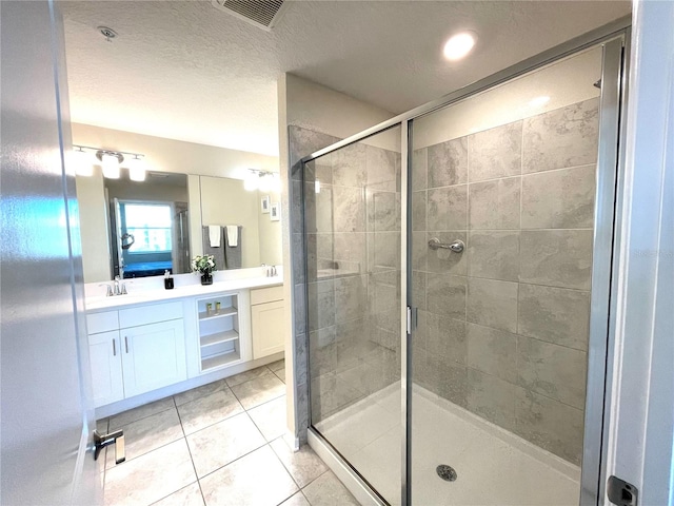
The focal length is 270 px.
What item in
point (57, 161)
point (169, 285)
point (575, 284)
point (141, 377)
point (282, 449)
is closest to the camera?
point (57, 161)

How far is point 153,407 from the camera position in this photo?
229 centimetres

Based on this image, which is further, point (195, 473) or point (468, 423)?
point (468, 423)

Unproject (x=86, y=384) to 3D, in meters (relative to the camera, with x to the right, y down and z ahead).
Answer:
(-0.75, 0.39, 0.81)

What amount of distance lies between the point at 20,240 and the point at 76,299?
0.54 m

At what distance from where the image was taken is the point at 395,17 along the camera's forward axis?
4.21 ft

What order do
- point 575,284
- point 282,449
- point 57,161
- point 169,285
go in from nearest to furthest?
1. point 57,161
2. point 575,284
3. point 282,449
4. point 169,285

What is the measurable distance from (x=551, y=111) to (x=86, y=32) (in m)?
2.43

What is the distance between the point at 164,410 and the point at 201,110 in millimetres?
2468

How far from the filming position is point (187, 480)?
1608 millimetres

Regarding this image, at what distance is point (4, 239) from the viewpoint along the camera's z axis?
0.31 metres

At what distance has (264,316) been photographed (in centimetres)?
284

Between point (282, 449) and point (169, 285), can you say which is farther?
point (169, 285)

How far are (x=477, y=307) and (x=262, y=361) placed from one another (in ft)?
7.34

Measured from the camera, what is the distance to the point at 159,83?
1776 millimetres

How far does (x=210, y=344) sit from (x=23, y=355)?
2.54m

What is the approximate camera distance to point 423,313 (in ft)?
7.15

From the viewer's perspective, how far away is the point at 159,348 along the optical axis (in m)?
2.29

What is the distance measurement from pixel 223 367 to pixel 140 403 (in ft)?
2.24

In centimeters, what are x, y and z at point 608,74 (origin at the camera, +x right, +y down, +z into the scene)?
(73, -48, 73)

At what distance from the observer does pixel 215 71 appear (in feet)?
5.42

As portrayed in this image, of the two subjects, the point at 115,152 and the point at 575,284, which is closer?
the point at 575,284

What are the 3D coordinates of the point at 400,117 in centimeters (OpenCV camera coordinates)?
(31, -66, 132)
